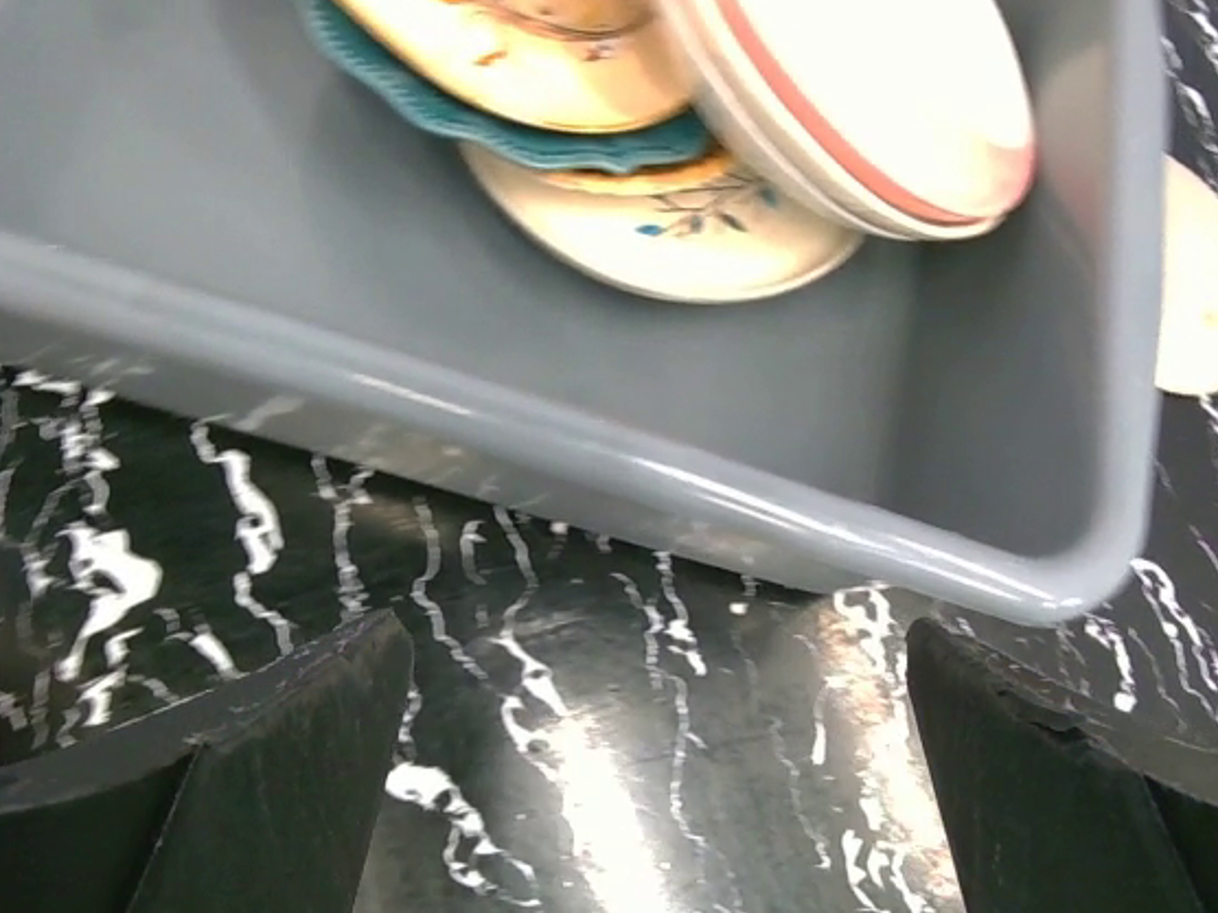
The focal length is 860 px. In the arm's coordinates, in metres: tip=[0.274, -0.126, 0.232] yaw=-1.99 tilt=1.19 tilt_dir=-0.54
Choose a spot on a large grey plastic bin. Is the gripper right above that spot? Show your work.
Large grey plastic bin: pixel (215, 235)
Spot straight below the gripper: (507, 722)
Error right in the picture ≈ -0.141 m
Error up in the picture ≈ 0.201 m
Picture right, in the arm's axes = (cos(yaw), sin(yaw)) = (cos(-1.99), sin(-1.99)) = (-0.407, -0.913)
Picture up, in the arm's axes = (-sin(yaw), cos(yaw)) = (0.913, -0.407)
Move = error right × picture right + error up × picture up = -0.141 × (-0.407, -0.913) + 0.201 × (0.913, -0.407) = (0.241, 0.047) m
New position = tip + move = (0.274, -0.126) + (0.241, 0.047) = (0.515, -0.079) m
Distance to move = √(0.241² + 0.047²) = 0.246 m
Lined up (within 0.02 m)? 0.246 ≥ 0.02, so no
